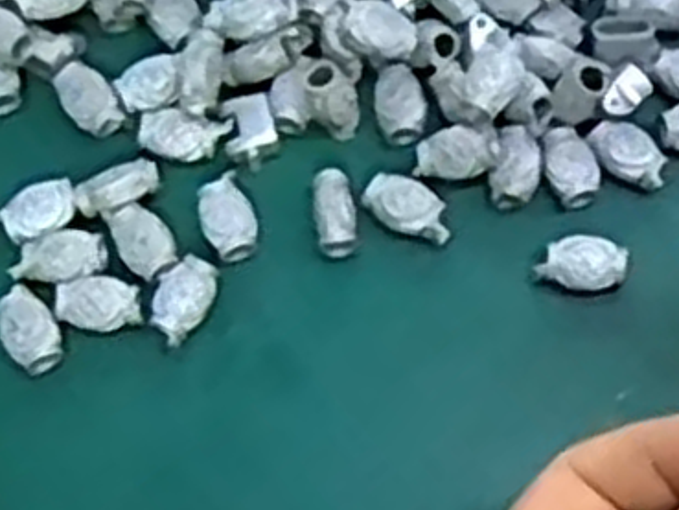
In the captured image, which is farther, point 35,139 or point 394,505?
point 35,139

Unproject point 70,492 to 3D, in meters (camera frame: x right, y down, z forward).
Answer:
(-0.061, 0.054, 0.310)

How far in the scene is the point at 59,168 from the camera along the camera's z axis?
33.5cm

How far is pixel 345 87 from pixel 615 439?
0.12 m

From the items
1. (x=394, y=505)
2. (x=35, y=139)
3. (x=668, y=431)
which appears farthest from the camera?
(x=35, y=139)

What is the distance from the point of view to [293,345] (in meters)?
0.32

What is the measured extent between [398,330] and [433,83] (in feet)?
0.20

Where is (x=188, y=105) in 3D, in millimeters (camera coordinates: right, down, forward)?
(-36, -36, 328)

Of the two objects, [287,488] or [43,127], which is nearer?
[287,488]

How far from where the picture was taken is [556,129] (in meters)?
0.32

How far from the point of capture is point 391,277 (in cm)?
31.8

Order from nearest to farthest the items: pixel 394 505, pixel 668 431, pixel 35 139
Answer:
pixel 668 431 < pixel 394 505 < pixel 35 139

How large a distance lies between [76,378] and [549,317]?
111mm

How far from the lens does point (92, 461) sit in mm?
311

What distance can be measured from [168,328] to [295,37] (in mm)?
78

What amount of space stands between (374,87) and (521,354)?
0.08 m

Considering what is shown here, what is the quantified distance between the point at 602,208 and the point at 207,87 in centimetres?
10.0

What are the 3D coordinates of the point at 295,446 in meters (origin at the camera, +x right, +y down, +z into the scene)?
(-0.010, 0.044, 0.308)

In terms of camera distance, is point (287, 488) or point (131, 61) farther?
point (131, 61)

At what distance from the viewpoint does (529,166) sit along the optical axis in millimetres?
320

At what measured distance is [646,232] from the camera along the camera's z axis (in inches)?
12.59

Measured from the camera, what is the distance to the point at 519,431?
0.31 metres

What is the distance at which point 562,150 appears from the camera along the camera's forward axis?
1.057 feet
